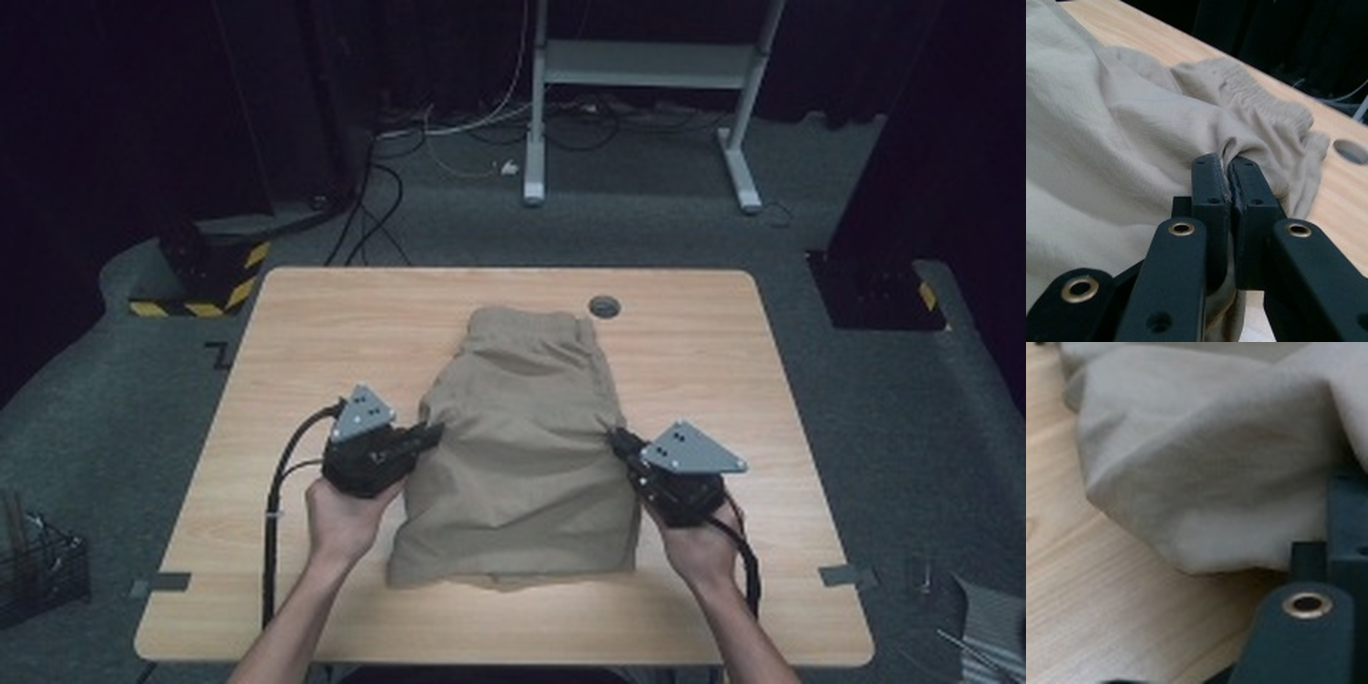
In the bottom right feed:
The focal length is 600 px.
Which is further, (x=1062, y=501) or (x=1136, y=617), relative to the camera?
(x=1062, y=501)

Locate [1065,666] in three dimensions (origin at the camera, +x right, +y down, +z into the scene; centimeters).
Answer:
(-4.4, 5.4, 22.7)

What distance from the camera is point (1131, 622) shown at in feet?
0.774

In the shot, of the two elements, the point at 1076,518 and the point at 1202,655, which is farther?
the point at 1076,518

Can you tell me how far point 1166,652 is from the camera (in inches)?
8.94

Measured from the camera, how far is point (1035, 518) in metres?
0.272

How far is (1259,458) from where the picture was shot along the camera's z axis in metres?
0.104

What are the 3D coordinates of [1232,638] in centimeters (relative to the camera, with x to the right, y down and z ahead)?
(1.4, 4.7, 22.8)

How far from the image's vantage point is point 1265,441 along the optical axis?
0.101m

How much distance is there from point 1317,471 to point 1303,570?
0.025 meters

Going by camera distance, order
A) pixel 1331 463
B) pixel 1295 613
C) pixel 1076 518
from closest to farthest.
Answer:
pixel 1295 613 < pixel 1331 463 < pixel 1076 518

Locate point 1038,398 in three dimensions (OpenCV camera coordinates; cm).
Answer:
(-7.8, -5.9, 32.3)

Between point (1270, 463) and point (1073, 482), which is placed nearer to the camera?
point (1270, 463)

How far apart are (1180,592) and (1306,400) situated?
159mm

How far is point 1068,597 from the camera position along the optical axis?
0.805 feet

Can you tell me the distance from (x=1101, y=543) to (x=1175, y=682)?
0.071 meters

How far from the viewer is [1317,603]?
0.071m

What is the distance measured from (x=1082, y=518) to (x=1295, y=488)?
0.577 ft

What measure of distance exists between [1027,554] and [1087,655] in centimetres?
5.5

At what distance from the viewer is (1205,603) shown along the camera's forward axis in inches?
9.40

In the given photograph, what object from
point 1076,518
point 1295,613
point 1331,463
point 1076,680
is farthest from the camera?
point 1076,518

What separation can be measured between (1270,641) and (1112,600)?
0.603ft

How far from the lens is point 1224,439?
0.102m
